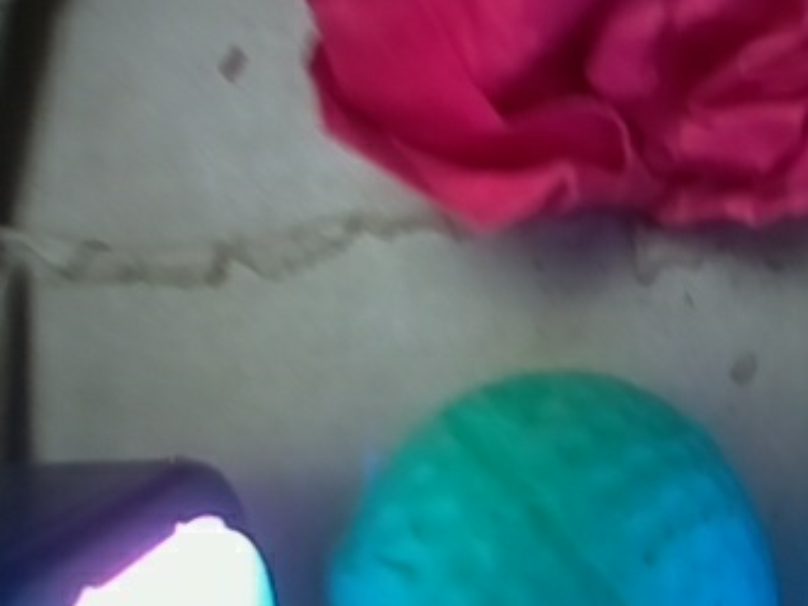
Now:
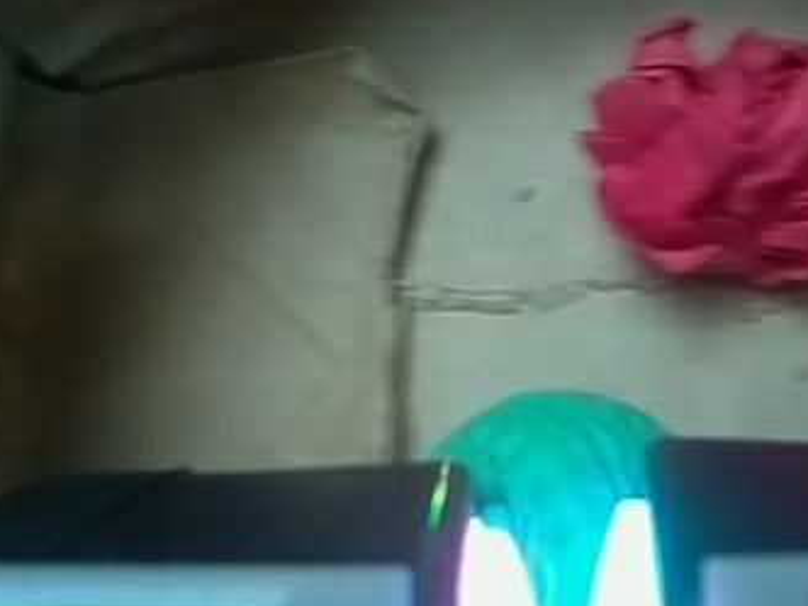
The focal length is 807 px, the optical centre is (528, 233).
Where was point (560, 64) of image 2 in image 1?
out of view
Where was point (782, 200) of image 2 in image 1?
[707, 64]
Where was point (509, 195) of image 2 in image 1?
[202, 65]
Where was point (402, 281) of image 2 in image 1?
[10, 232]
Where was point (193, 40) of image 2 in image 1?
out of view
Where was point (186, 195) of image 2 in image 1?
out of view
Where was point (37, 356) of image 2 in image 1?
out of view
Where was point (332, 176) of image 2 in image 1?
out of view
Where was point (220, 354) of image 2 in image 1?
out of view
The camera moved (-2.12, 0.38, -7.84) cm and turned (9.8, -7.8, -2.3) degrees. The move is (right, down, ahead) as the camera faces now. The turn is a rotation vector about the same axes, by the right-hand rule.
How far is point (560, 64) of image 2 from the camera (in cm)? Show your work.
Match in image 1: out of view, so can't triangulate
Estimated depth ≈ 18.6 cm
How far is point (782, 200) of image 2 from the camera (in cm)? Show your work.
Match in image 1: (707, 64)
Lens distortion: small
Corrected for the turn = (707, 64) rotated by (-9.8, 7.8, 2.3) degrees = (826, 210)
Parallax in x = 826 − 782 = 44 px
Pixels from centre = 826 − 528 = 298 px
Depth = (focal length × move right − pixels from centre × move ahead) ÷ parallax = (807 × (-2.12) − 298 × (-7.84)) ÷ 44 = (-1710.84 − (-2336.32)) ÷ 44 = 625.48 ÷ 44 = 14.2 cm
